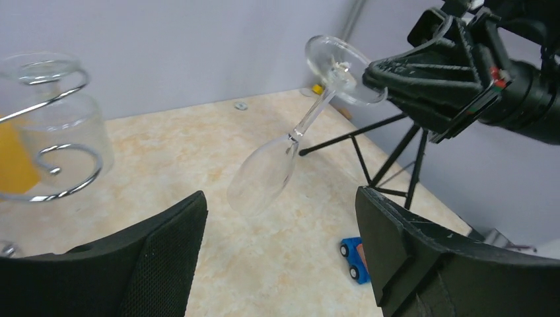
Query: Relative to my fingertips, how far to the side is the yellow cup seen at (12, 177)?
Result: Roughly 29.8 cm to the left.
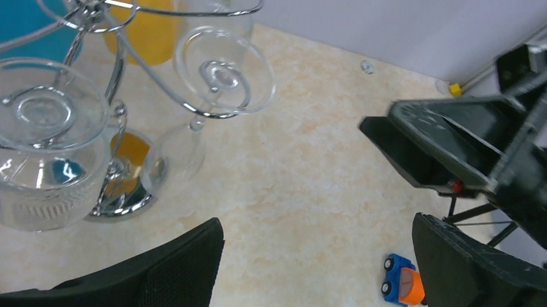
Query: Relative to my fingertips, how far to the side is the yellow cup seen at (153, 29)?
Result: Roughly 17.7 cm to the left.
